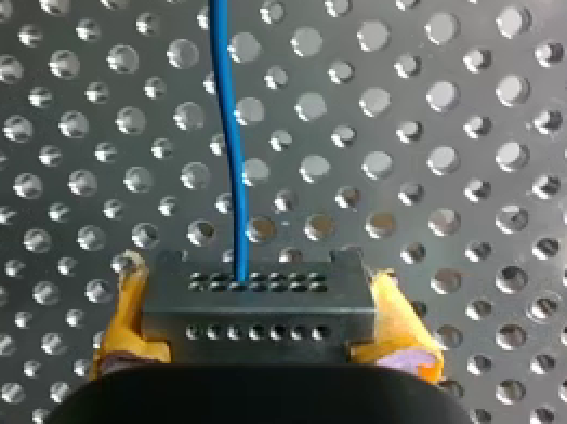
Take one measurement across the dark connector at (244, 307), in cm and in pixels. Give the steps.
Physical span ~ 4.0 cm
Edge pixels: (143, 307), (373, 307)
Span in pixels = 373 - 143 = 230 px
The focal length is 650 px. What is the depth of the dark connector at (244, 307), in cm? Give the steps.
Depth = focal length * physical span / span in pixels = 650 * 4.0 / 230 = 11.3 cm
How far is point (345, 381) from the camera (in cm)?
8.3
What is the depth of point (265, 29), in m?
0.203
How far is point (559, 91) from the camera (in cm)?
19.5
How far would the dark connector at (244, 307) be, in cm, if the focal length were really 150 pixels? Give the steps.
Depth = focal length * physical span / span in pixels = 150 * 4.0 / 230 = 2.6 cm
